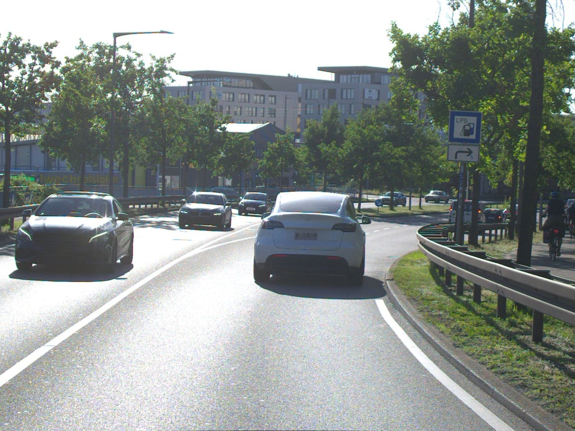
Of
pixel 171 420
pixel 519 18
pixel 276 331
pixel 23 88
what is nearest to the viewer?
pixel 171 420

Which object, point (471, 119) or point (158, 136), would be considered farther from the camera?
point (158, 136)

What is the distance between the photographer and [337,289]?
20775 mm

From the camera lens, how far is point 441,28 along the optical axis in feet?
86.8

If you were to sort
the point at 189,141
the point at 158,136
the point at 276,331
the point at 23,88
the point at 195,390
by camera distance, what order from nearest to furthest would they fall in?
the point at 195,390
the point at 276,331
the point at 23,88
the point at 158,136
the point at 189,141

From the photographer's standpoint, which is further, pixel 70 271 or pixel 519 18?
pixel 70 271

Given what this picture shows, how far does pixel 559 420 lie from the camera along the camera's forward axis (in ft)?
27.1

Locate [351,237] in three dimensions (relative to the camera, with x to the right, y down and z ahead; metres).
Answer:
(1.05, 0.35, 20.31)

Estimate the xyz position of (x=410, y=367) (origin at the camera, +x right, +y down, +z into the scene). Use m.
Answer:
(1.13, 1.38, 11.27)

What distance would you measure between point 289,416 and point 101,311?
7.54 meters

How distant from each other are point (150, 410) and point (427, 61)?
18.9 m

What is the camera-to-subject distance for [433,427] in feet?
27.5

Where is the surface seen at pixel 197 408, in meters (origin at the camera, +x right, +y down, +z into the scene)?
(-0.64, 1.37, 8.77)

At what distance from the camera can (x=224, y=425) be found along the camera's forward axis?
323 inches

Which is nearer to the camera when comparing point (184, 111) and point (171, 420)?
point (171, 420)

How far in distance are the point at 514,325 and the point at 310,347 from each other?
2667mm

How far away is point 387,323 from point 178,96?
206 ft

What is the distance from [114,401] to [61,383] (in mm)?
1011

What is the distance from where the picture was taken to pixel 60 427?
7982 mm

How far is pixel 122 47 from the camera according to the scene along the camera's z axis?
65405 mm

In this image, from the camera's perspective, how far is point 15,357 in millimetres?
11271

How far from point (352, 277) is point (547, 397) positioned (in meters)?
11.5

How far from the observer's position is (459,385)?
1025 centimetres
